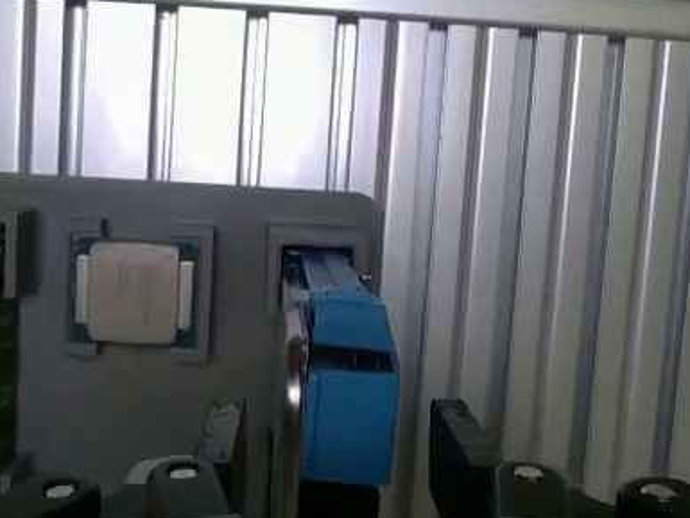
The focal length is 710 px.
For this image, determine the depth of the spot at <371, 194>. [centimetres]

31.6

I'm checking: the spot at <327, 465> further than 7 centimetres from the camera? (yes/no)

yes

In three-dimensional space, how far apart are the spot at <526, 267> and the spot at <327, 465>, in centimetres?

18.9

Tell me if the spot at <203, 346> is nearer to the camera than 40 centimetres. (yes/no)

yes

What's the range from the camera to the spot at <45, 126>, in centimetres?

29.6

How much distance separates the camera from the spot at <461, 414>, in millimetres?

150

